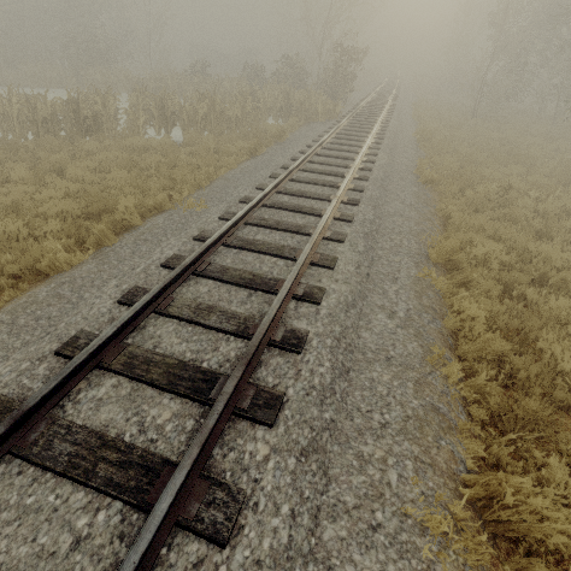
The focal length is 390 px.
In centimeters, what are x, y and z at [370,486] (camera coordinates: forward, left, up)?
(346, -71, -168)

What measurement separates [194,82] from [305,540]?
26.9 meters

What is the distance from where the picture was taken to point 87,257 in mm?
6516

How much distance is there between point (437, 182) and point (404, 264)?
264 inches

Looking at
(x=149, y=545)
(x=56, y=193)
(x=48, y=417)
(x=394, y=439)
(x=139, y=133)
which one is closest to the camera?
(x=149, y=545)

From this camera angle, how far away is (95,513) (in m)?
2.90

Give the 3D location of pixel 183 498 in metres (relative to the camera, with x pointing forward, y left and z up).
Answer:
(2.98, 0.77, -1.58)

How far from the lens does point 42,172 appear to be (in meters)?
9.66

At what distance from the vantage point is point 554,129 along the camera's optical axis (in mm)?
22353

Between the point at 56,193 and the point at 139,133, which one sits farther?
the point at 139,133

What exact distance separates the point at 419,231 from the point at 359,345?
14.0ft

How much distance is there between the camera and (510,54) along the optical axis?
22125 mm

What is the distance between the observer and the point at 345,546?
3058mm

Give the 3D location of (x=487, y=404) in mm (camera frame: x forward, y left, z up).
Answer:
(4857, -2387, -1385)

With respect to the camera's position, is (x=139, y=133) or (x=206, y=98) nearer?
(x=139, y=133)

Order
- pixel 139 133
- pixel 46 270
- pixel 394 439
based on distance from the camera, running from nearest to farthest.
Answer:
1. pixel 394 439
2. pixel 46 270
3. pixel 139 133

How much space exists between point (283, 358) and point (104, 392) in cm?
188

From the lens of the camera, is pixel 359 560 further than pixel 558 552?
No

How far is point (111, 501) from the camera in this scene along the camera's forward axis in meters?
2.98

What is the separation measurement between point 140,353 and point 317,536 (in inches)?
95.5

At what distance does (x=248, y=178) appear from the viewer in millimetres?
10362

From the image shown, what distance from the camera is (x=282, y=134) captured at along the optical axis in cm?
1495
